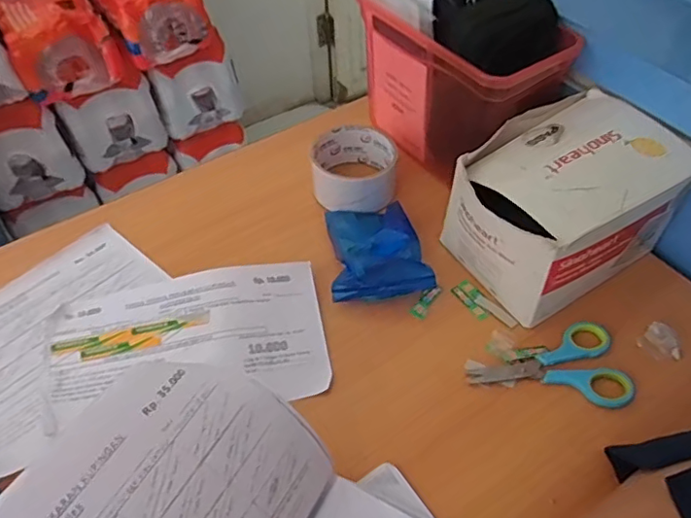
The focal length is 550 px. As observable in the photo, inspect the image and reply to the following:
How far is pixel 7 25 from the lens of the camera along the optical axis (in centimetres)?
110.9

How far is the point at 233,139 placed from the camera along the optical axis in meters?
1.524

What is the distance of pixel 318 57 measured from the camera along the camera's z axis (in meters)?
1.858

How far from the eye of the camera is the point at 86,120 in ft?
4.194

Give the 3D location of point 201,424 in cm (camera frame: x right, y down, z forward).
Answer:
(-7.4, 8.6, 28.6)

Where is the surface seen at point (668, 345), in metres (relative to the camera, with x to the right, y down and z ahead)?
(0.254, 0.069, 0.423)

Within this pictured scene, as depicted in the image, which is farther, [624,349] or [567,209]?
[624,349]

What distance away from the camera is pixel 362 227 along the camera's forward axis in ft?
1.613

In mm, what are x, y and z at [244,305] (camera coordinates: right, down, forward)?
(-80, 38, 443)

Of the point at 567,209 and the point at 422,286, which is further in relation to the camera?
the point at 422,286

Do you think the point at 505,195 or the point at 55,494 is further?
the point at 505,195

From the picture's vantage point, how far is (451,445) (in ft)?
1.263

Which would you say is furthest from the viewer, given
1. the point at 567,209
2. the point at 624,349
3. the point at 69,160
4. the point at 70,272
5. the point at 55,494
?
the point at 69,160

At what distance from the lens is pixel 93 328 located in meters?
0.443

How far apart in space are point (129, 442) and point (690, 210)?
455mm

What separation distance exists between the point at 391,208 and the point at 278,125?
4.902 ft

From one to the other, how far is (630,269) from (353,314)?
0.805 ft

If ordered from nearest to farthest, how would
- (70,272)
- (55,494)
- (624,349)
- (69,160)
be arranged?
(55,494) < (624,349) < (70,272) < (69,160)

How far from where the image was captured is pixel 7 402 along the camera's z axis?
409 millimetres

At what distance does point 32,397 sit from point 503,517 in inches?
13.62

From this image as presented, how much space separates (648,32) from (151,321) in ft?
1.834

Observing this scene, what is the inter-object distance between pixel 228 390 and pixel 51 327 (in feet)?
0.740

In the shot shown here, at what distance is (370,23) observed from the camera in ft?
1.753
